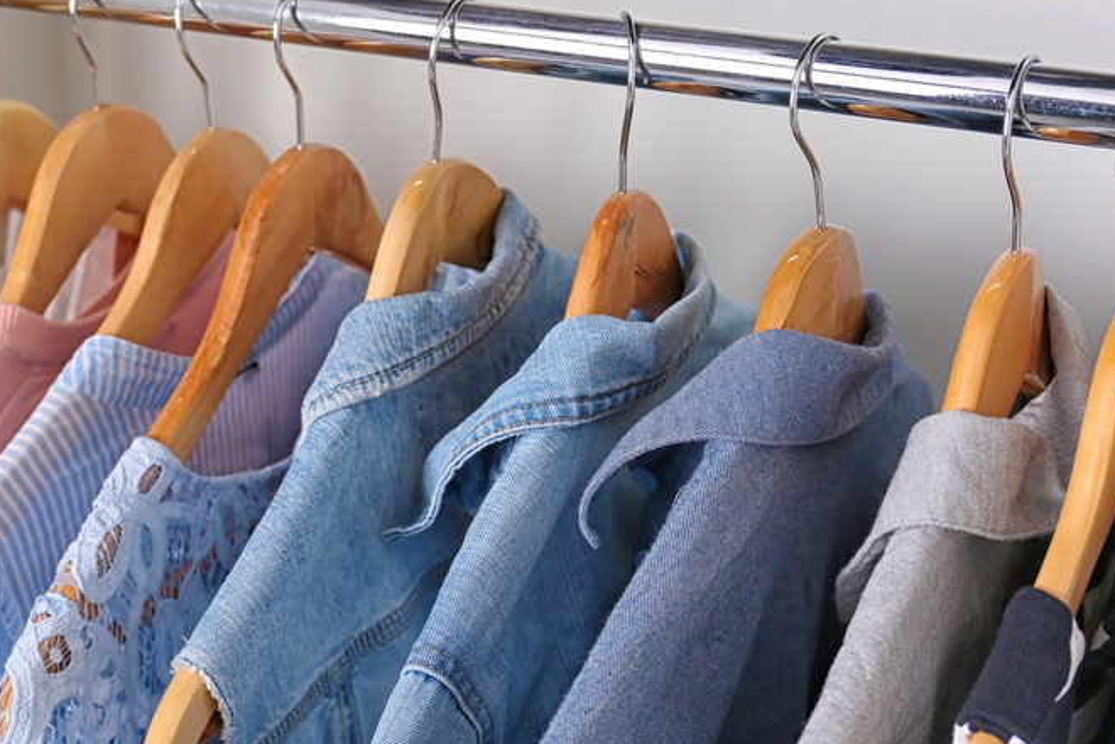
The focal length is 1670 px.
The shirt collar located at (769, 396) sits 23.0 inches from the camera.
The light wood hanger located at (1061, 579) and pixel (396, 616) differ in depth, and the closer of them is the light wood hanger located at (1061, 579).
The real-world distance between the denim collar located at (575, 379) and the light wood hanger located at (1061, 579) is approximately 7.5 inches.
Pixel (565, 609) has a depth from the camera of 26.2 inches.
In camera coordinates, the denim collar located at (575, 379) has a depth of 25.0 inches.
